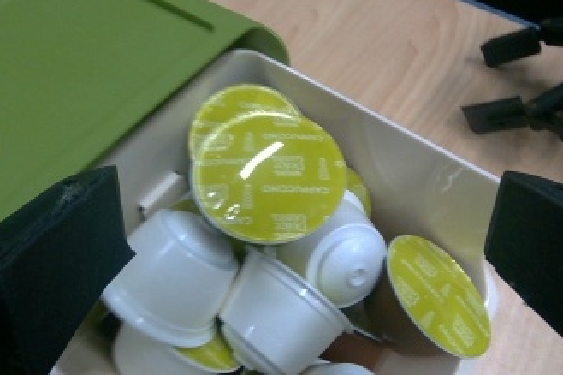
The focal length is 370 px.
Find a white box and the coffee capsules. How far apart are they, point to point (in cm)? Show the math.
White box: at (411, 177), depth ≈ 15.7 cm
Coffee capsules: at (267, 177), depth ≈ 12.7 cm
Gap in the image plane ≈ 6.1 cm
Depth gap = 15.7 - 12.7 = 3.0 cm
Straight-line distance = √(gap in the image plane² + depth gap²) = √(6.1² + 3.0²) = 6.8 cm
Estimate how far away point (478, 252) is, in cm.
16.6
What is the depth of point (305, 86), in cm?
15.8
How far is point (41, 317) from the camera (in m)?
0.060
